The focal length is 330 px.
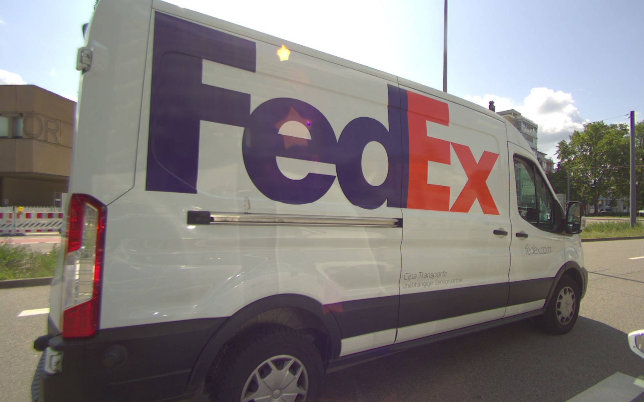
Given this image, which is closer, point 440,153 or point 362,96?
point 362,96

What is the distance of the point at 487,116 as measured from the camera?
124 inches

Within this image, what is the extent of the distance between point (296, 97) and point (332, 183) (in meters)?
0.56

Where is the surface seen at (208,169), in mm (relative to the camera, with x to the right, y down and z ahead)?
(-622, -177, 1776)

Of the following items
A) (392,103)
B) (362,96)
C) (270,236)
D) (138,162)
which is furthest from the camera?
(392,103)

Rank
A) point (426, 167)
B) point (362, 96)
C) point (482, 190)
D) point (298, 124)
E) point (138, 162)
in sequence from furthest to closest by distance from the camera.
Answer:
point (482, 190), point (426, 167), point (362, 96), point (298, 124), point (138, 162)

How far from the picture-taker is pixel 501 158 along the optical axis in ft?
10.8

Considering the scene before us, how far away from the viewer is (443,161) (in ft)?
9.04

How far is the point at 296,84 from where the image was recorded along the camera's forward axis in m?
2.06

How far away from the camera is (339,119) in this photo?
2.21 metres

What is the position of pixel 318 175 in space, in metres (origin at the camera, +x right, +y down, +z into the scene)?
(-0.04, -0.17, 2.10)

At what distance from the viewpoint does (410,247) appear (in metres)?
2.54

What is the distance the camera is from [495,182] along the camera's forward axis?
318 centimetres

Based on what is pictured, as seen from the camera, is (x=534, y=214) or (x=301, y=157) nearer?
(x=301, y=157)

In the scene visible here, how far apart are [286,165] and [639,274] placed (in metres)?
8.99

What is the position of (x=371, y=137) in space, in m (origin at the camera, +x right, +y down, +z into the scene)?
(0.34, -0.45, 2.35)

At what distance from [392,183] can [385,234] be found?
371mm

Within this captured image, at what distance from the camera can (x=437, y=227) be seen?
2691mm

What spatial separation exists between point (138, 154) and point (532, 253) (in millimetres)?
3792

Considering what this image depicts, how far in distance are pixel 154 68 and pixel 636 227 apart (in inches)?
965

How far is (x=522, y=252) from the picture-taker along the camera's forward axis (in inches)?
136

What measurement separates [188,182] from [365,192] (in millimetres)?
1169

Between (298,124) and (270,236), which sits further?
(298,124)
